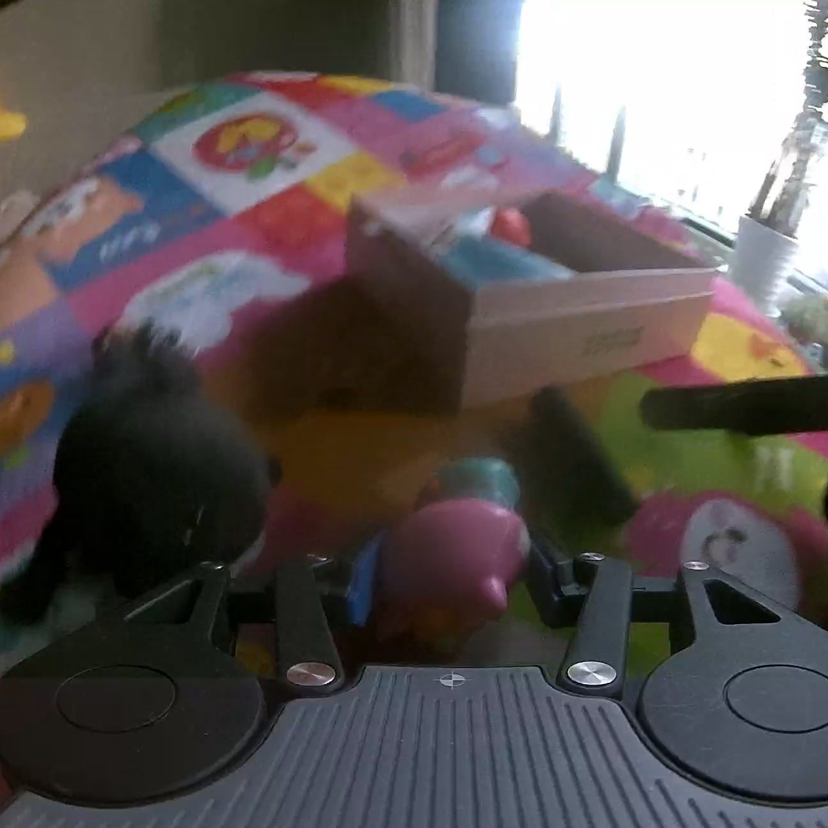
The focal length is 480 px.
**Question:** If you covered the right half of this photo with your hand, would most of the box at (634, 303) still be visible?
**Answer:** No.

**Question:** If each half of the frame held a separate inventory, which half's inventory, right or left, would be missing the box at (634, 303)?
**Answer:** Left.

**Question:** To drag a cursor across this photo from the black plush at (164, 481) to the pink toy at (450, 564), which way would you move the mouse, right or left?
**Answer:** Right.

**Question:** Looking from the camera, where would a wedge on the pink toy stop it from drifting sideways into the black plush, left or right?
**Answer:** Left.

